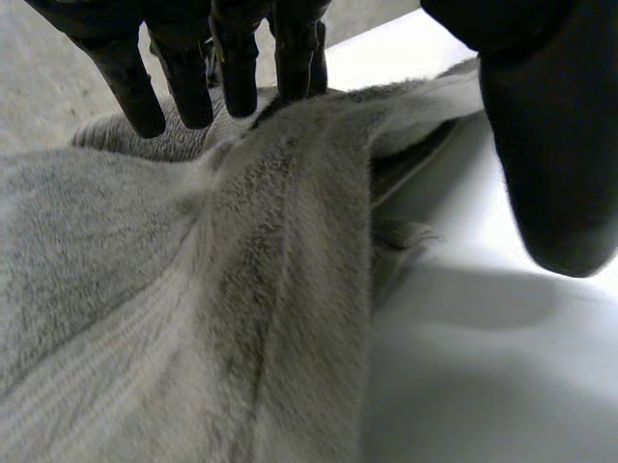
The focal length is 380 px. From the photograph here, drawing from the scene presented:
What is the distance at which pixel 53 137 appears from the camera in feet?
2.008

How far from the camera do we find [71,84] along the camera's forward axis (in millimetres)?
619

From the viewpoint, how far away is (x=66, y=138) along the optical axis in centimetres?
62.2

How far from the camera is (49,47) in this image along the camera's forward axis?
1.956ft

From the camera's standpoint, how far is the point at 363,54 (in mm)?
675

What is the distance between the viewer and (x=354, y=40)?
775mm

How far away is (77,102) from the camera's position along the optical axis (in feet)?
2.055
